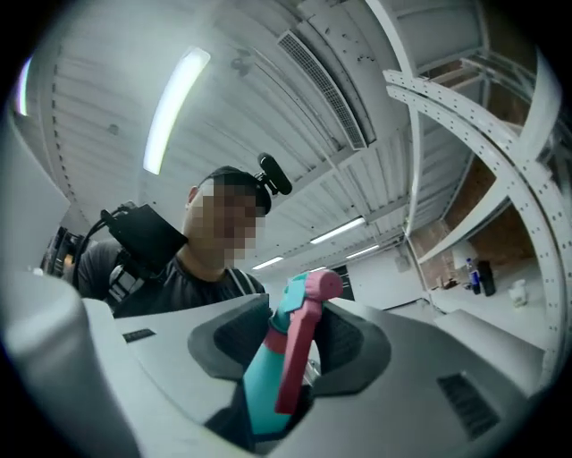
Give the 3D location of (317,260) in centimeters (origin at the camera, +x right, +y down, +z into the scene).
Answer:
(125.1, 133.2, 575.3)

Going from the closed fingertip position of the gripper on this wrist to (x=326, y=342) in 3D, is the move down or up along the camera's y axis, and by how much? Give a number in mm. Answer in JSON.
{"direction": "down", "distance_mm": 25}

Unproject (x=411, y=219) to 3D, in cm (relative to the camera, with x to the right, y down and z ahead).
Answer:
(128.3, -11.2, 112.9)

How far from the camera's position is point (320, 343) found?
82mm

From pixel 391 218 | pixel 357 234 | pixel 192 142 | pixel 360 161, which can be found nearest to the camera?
pixel 192 142

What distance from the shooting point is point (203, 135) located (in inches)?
45.28

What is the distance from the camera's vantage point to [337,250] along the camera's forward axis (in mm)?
5165

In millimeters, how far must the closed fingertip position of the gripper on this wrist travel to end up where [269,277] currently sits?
5532

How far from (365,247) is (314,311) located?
215.06 inches

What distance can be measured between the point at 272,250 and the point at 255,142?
3.21m

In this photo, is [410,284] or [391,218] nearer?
[391,218]

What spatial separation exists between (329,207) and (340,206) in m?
0.23

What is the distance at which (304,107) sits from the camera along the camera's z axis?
1080 millimetres

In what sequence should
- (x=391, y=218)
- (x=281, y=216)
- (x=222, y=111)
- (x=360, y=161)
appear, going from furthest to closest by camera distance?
1. (x=391, y=218)
2. (x=281, y=216)
3. (x=360, y=161)
4. (x=222, y=111)

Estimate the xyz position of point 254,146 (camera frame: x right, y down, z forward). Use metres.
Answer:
(-0.403, -0.973, 1.394)

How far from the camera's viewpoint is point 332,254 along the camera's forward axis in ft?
17.81

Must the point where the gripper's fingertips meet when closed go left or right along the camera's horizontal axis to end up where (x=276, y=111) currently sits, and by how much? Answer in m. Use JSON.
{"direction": "left", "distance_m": 0.117}

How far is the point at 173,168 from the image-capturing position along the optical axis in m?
1.38

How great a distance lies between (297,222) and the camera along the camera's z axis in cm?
295.9

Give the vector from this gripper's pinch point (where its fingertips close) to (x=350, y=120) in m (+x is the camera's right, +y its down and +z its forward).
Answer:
(0.570, -1.058, 0.864)

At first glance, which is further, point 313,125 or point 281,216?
point 281,216

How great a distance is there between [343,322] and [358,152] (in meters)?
1.81

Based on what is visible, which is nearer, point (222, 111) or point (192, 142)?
point (222, 111)

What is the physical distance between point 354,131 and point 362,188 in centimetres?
136.6

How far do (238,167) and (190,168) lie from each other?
64.4 centimetres

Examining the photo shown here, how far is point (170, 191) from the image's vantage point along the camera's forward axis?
166.6cm

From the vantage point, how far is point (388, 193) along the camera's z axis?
242.2cm
